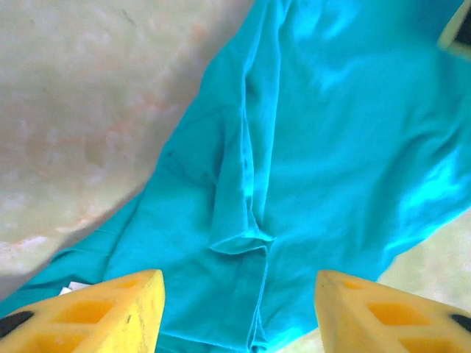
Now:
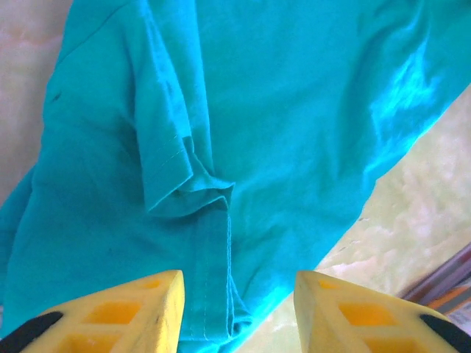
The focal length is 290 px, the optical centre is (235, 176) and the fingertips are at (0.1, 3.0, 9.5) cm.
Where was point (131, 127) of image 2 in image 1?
[213, 184]
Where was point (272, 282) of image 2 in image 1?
[289, 321]
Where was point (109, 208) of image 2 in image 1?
[182, 236]
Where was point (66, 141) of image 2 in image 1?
[167, 183]
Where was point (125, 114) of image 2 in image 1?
[212, 175]
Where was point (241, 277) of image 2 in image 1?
[266, 311]
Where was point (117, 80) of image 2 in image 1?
[212, 152]
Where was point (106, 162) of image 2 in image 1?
[189, 203]
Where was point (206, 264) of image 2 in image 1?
[243, 293]
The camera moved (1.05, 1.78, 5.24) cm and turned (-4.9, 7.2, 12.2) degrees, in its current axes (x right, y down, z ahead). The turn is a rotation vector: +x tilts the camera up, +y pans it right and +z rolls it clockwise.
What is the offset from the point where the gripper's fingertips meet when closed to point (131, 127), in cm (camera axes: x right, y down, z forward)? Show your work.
Match in image 1: (213, 184)
Lens distortion: small
Without the rotation = (213, 184) rotated by (4.9, -7.2, -12.2) degrees = (176, 168)
Shift in x = 176 - 131 = 45 px
Pixels from centre = 176 - 235 = -59 px
Depth = (focal length · move right - pixels from centre · move ahead) / shift = (290 · 1.05 - (-59) · 5.24) / 45 = (304.5 - (-309.16)) / 45 = 613.66 / 45 = 13.6 cm
Right of the camera = (x - centre x) · depth / focal length = (131 - 235) · 13.6 / 290 = -4.9 cm
Down from the camera = (y - centre y) · depth / focal length = (127 - 176) · 13.6 / 290 = -2.3 cm
Offset = (right, down, depth) - fingertips = (-4.9, -2.3, 13.6) - (0.1, 3.0, 9.5) = (-5.0, -5.3, 4.1) cm
Between the fingers? no
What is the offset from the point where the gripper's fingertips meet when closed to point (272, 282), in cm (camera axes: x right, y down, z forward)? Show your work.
Match in image 1: (289, 321)
Lens distortion: small
Without the rotation = (289, 321) rotated by (4.9, -7.2, -12.2) degrees = (276, 279)
Shift in x = 276 - 272 = 4 px, too small to triangulate
Depth by eye ≈ 16.9 cm
Right of the camera = (x - centre x) · depth / focal length = (272 - 235) · 16.9 / 290 = 2.2 cm
Down from the camera = (y - centre y) · depth / focal length = (282 - 176) · 16.9 / 290 = 6.2 cm
Offset = (right, down, depth) - fingertips = (2.2, 6.2, 16.9) - (0.1, 3.0, 9.5) = (2.1, 3.2, 7.4) cm
Between the fingers? no
